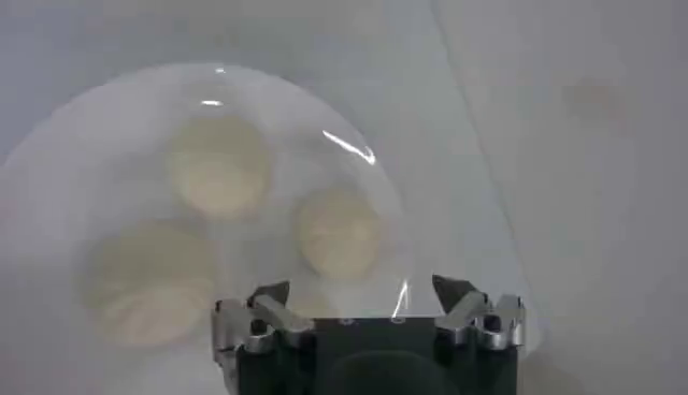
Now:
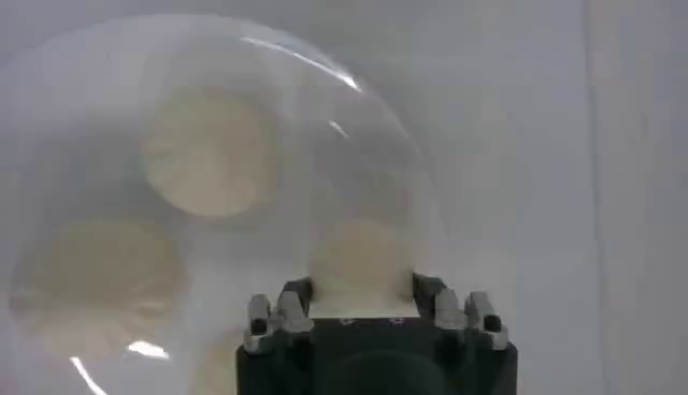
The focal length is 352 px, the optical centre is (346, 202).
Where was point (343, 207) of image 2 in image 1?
[323, 194]
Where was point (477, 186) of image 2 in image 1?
[409, 165]
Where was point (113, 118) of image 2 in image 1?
[135, 152]
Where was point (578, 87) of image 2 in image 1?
[453, 89]
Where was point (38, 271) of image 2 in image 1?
[97, 285]
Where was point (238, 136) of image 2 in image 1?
[234, 153]
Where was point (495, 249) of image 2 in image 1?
[433, 208]
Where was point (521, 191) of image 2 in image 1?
[438, 164]
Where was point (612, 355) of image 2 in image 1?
[530, 270]
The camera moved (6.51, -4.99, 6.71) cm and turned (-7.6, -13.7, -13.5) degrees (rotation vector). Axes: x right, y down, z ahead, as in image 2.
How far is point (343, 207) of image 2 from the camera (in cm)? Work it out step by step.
In image 1: (323, 194)
Lens distortion: small
With the camera's turn undone = (323, 194) rotated by (7.6, 13.7, 13.5) degrees = (416, 151)
Disparity in x = 416 − 343 = 73 px
Pixels from centre = 416 − 346 = 70 px
Depth = (focal length × move right − pixels from centre × move ahead) / disparity = (352 × 6.51 − 70 × 6.71) / 73 = (2291.52 − 469.7) / 73 = 1821.82 / 73 = 25.0 cm
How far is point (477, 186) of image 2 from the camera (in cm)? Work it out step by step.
In image 1: (409, 165)
Lens distortion: small
With the camera's turn undone = (409, 165) rotated by (7.6, 13.7, 13.5) degrees = (517, 140)
Disparity in y = 140 − 186 = -46 px
Pixels from centre = 140 − 202 = -62 px
Depth = (focal length × move down − pixels from centre × move ahead) / disparity = (352 × (-4.99) − (-62) × 6.71) / (-46) = (-1756.48 − (-416.02)) / (-46) = -1340.46 / (-46) = 29.1 cm
